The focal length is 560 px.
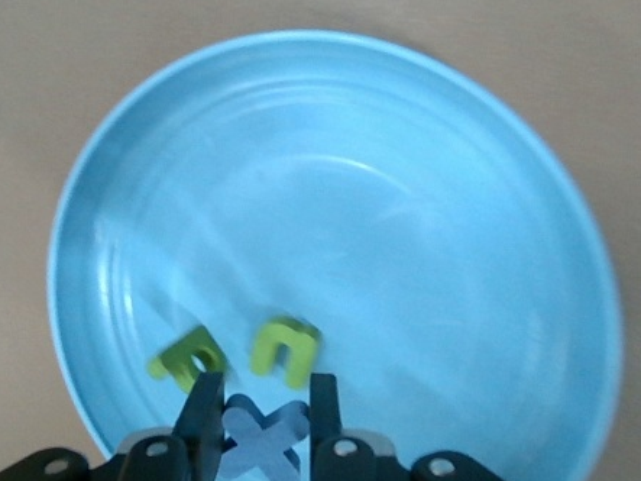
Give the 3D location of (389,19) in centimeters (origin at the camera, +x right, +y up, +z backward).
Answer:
(2.4, 7.5, -18.9)

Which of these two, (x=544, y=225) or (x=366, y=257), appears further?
(x=366, y=257)

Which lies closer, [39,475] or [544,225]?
[39,475]

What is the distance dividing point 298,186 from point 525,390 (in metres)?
0.104

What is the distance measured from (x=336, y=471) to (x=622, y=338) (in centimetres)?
12.8

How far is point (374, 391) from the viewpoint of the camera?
212 mm

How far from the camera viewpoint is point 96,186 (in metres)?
0.208

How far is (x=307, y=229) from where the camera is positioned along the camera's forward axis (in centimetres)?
20.5

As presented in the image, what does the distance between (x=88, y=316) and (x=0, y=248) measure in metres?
0.061

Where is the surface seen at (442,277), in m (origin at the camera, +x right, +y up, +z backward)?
(0.042, -0.013, -0.197)

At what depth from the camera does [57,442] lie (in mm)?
263

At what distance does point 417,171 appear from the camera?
0.189m

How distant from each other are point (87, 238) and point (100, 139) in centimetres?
4.3

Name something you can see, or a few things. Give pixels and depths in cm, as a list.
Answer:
- blue plate (411, 223): 19.5 cm

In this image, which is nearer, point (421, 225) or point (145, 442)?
point (145, 442)

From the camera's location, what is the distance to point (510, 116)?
0.549 feet

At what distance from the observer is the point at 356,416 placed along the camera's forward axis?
21.6 cm

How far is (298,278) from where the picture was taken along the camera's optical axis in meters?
0.210
